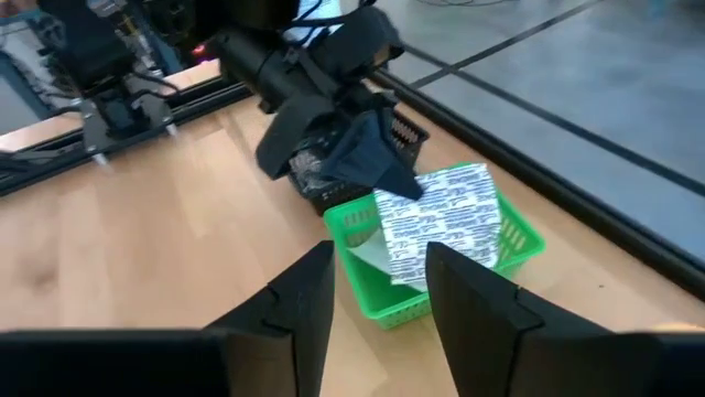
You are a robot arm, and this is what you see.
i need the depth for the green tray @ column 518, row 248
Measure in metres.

0.305 m.

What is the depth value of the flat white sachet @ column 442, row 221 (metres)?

0.278 m.

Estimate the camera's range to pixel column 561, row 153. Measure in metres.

1.645 m.

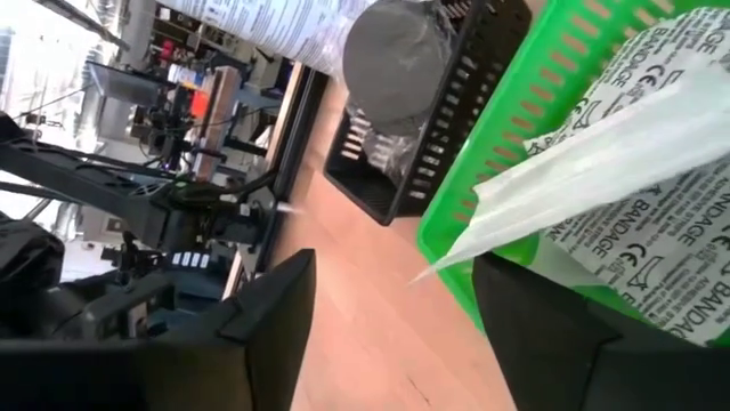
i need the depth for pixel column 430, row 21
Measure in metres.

0.235 m.

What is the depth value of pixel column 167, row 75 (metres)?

3.017 m.

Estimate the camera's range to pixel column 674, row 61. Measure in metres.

0.119 m.

